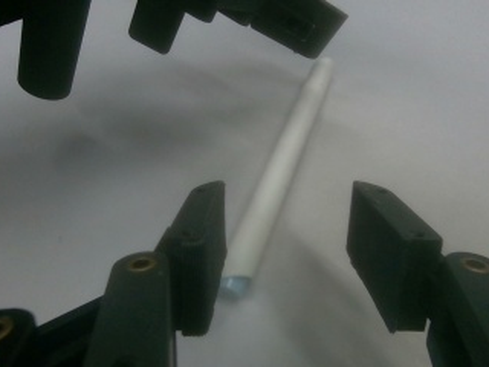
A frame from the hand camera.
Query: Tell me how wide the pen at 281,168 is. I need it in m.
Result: ~0.013 m
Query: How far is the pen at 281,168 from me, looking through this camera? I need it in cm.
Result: ~14.1 cm
